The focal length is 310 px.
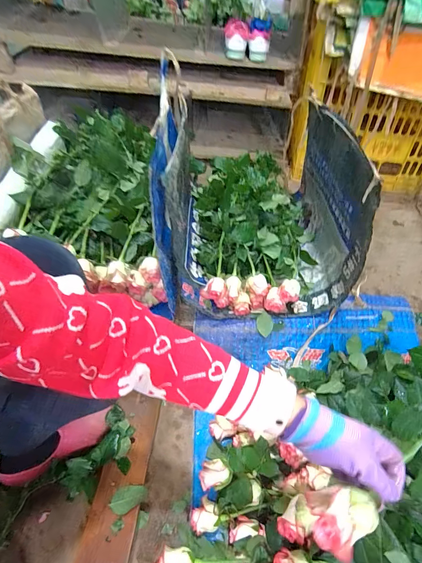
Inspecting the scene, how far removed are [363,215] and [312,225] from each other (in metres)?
0.369

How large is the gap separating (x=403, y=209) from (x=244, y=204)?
841 mm

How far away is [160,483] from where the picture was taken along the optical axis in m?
0.584

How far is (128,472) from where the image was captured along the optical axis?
22.01 inches

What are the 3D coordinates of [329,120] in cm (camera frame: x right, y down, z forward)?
(30.0, -38.6, 82.7)

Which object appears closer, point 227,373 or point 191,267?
point 227,373

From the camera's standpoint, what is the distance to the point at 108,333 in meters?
0.305

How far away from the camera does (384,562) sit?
0.350 meters

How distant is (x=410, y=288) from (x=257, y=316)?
0.620 meters

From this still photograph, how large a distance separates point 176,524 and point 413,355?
0.552 m

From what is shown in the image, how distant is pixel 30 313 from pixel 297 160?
1.473 m

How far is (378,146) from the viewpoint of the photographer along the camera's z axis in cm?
142.4

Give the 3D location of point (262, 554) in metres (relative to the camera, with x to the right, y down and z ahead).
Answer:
(0.083, 0.453, 0.438)

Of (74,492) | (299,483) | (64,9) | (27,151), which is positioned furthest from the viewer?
(64,9)

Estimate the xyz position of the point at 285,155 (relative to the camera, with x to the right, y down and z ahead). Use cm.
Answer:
(36.6, -56.9, 157.2)

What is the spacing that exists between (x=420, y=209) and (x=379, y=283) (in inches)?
23.09

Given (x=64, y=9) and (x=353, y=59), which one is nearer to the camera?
(x=353, y=59)

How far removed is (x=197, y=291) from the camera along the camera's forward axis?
2.531ft

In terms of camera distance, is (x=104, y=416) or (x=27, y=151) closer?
(x=104, y=416)

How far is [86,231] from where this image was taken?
0.802 m

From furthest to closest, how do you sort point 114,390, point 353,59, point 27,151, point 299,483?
1. point 353,59
2. point 27,151
3. point 299,483
4. point 114,390

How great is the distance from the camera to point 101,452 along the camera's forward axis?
23.25 inches

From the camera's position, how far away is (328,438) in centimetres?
28.4
